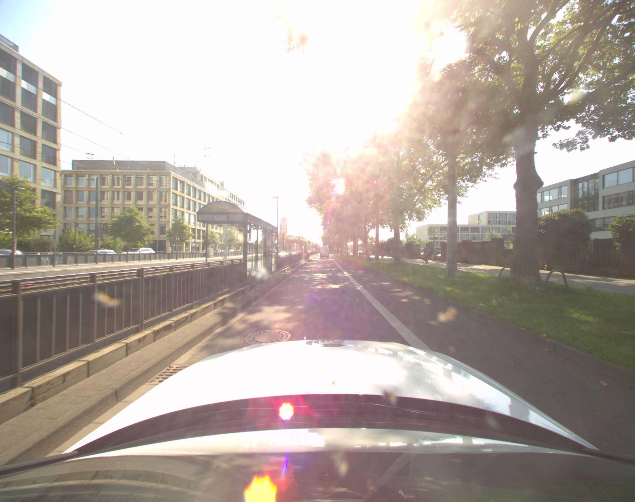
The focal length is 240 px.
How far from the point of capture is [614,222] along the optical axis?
41.6ft

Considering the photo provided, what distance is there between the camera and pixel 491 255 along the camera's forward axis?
22.1 metres

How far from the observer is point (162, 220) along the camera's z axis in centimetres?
5479

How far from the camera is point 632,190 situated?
3843cm

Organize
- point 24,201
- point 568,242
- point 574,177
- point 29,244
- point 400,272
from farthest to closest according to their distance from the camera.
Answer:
point 574,177 → point 29,244 → point 24,201 → point 568,242 → point 400,272

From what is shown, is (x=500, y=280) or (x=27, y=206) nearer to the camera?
(x=500, y=280)

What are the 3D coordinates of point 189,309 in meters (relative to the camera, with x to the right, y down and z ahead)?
(-2.69, 1.21, 4.82)

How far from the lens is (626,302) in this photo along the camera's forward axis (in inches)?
231

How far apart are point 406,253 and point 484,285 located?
37.5m

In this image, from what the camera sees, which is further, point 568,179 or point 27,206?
point 568,179

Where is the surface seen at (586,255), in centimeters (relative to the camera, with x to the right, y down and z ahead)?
(1554, 36, 1398)

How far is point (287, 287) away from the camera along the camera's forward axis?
9.83 metres

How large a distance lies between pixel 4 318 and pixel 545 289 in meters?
10.9

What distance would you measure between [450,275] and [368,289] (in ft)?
20.6

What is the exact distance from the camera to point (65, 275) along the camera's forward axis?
40.5 ft

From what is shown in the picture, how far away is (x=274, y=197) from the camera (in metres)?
15.2

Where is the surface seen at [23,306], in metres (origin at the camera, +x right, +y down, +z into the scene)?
(-5.80, 1.09, 4.61)

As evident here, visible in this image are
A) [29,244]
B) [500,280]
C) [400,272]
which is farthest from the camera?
[29,244]

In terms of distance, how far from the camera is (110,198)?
55.0 metres

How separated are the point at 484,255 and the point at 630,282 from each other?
13106 mm

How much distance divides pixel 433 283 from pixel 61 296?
11386 millimetres

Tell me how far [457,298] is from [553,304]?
2083 mm

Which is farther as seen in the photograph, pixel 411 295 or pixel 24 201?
pixel 24 201
